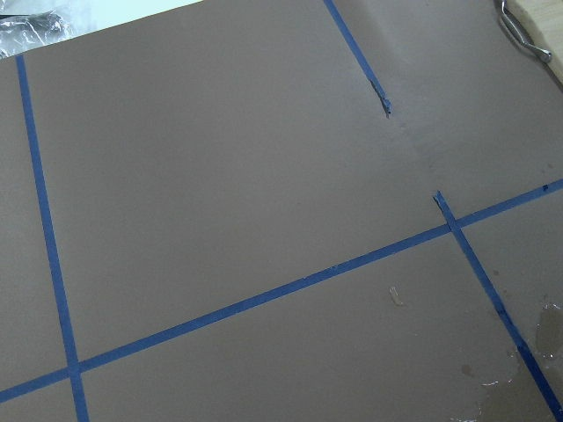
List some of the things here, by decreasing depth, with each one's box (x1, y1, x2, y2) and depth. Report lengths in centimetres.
clear plastic bag: [0, 11, 74, 58], 62.3 cm
metal handle: [501, 0, 552, 63], 51.9 cm
wooden board: [508, 0, 563, 83], 50.7 cm

